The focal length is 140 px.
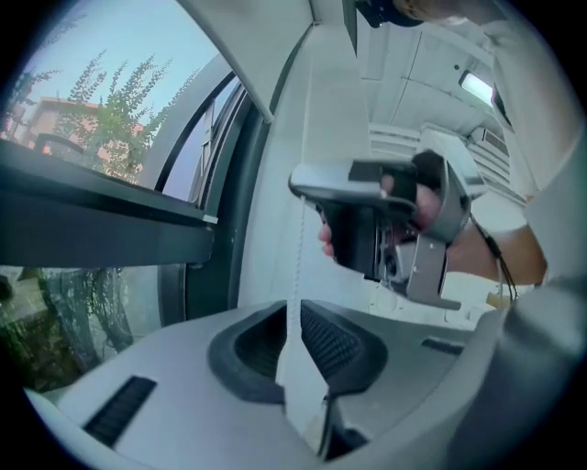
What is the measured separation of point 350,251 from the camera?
0.136 meters

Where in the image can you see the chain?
(298,257)

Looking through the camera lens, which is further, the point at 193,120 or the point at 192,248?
the point at 193,120

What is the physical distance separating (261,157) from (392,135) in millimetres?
1915

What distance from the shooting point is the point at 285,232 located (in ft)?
0.853

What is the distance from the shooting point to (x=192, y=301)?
9.84 inches

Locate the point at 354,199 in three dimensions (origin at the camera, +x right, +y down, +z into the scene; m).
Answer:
(0.045, -0.025, 0.097)

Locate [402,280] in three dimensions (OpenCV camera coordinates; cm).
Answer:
(8.2, 3.6, 8.6)

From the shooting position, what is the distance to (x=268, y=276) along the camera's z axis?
0.258m

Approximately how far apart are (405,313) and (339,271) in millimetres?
1779

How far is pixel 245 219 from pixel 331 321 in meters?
0.241

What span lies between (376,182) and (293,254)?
0.629 feet

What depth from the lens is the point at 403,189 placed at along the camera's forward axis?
0.274 ft

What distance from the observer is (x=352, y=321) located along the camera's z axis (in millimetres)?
68

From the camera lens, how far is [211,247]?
0.810ft

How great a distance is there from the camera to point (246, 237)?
0.900 feet

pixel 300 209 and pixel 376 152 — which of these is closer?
pixel 300 209

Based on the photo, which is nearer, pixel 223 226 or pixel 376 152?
pixel 223 226
